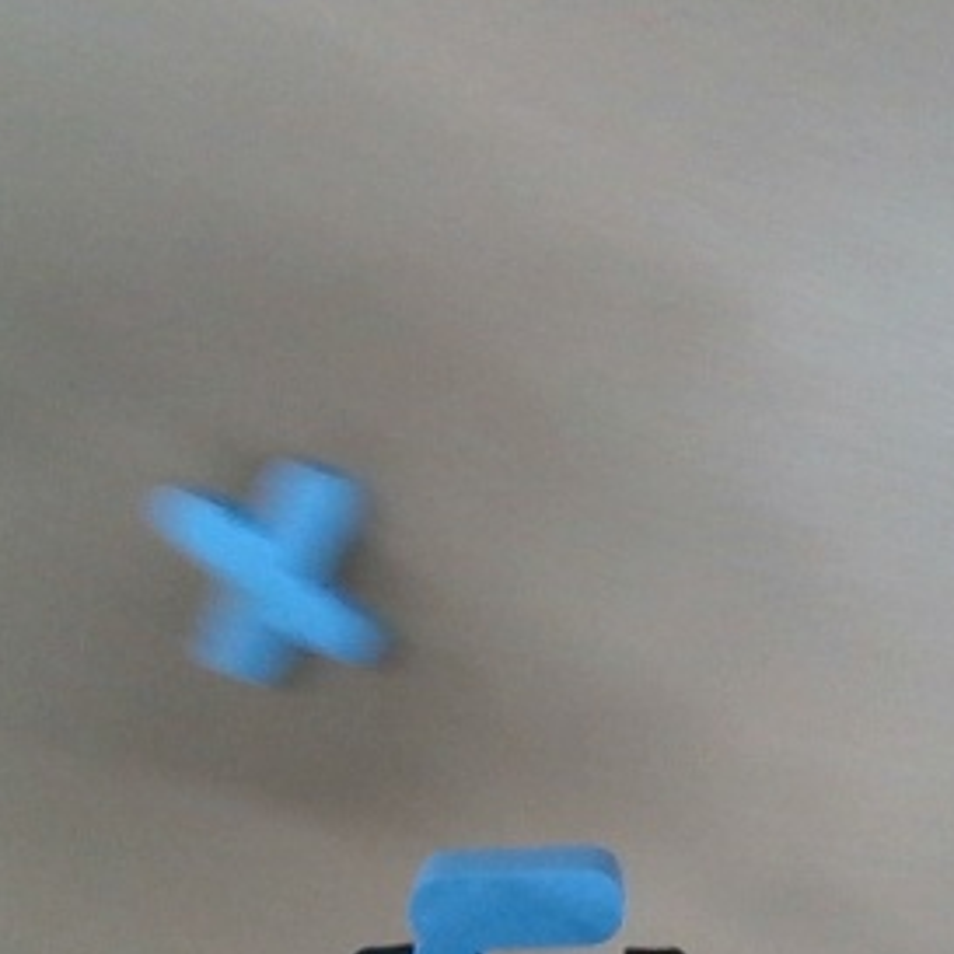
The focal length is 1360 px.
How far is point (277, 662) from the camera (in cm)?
21.9
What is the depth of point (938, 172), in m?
0.203
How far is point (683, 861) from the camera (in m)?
0.222
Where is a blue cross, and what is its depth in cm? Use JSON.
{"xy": [270, 553], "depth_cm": 21.1}
